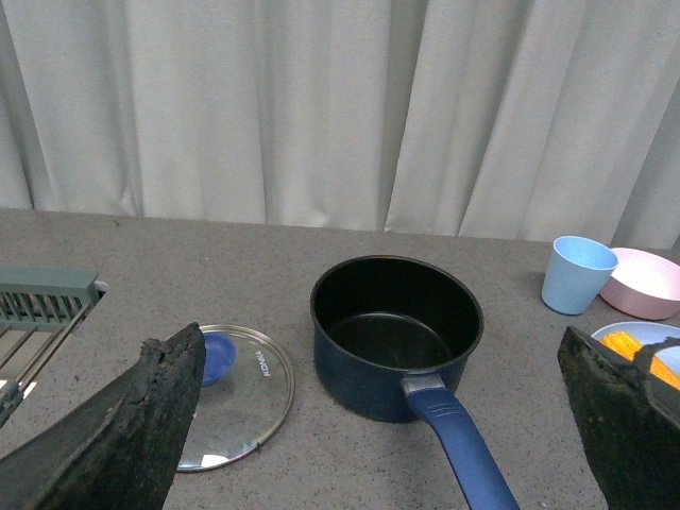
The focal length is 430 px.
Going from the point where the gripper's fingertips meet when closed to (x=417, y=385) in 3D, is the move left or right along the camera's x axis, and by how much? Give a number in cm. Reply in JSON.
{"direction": "right", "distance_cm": 5.3}

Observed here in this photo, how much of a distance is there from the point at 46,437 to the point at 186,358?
0.03 m

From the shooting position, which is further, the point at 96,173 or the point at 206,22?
the point at 96,173

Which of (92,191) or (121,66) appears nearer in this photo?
(121,66)

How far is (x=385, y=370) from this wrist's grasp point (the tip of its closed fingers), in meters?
0.26

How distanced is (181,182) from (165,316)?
25.3 cm

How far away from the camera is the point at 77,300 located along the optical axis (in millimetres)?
564

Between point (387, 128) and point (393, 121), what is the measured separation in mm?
13

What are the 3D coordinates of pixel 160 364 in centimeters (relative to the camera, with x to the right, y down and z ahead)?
(-3.4, 2.0, 8.0)

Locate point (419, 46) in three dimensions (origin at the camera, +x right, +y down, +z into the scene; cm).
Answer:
(10.6, -28.9, 56.4)

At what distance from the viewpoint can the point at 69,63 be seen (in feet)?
1.90

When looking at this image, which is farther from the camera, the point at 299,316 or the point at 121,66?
the point at 121,66

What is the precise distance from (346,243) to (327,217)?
0.06 m

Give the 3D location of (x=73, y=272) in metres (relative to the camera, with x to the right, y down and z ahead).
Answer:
(-0.360, 0.014, 0.570)

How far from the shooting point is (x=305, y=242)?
0.67 metres

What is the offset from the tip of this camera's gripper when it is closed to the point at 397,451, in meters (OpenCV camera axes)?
(0.042, 0.152, 0.279)

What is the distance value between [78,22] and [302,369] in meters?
0.54

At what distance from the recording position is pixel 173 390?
0.08 metres

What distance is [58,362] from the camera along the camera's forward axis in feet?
1.46

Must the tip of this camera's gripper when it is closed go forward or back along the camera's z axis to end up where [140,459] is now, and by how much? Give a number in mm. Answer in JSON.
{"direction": "back", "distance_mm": 29}

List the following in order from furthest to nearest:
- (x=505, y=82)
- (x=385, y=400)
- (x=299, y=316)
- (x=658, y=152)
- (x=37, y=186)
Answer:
(x=37, y=186), (x=658, y=152), (x=505, y=82), (x=299, y=316), (x=385, y=400)

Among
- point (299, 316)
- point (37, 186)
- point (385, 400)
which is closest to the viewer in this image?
point (385, 400)

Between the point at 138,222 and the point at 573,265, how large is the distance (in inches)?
25.35

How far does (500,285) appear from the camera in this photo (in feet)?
2.00

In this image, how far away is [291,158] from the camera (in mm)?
654

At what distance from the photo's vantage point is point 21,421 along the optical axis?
1.268 ft

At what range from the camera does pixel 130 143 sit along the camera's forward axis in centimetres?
65.5
